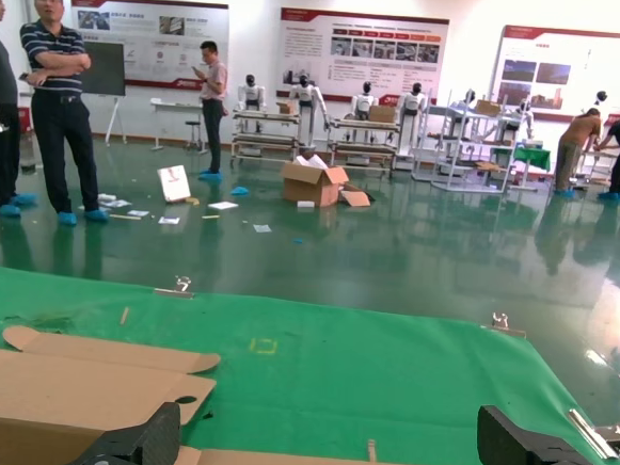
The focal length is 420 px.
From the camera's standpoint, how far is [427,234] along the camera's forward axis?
366.1 cm

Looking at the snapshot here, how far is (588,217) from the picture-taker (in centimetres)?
435.0

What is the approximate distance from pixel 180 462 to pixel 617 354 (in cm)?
225.8

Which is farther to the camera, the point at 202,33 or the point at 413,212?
the point at 202,33

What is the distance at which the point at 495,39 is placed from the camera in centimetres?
496.2

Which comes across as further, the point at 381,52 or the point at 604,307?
the point at 381,52

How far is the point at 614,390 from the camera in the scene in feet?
5.598

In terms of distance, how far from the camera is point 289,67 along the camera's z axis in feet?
18.732

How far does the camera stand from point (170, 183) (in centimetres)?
416.9

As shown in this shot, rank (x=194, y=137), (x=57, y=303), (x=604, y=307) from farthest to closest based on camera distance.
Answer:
(x=194, y=137), (x=604, y=307), (x=57, y=303)

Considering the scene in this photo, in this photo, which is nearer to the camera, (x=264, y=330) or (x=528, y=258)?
(x=264, y=330)

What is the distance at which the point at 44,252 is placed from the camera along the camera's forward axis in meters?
2.834

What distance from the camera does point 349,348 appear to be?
2.112ft

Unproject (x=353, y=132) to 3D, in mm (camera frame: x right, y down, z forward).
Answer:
(628, -1438, 6055)

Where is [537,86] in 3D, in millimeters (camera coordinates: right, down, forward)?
(2700, -1732, 4976)

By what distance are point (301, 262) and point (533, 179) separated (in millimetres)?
4216

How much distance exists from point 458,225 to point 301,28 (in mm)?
3423

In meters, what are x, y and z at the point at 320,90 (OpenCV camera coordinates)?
(0.145, -1.964, 5.780)

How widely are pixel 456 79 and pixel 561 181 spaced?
174.9 cm

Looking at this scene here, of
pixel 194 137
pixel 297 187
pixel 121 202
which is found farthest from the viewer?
pixel 194 137

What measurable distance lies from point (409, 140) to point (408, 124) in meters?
0.224

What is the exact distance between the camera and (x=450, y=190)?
5180 millimetres

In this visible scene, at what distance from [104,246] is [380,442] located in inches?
117.84
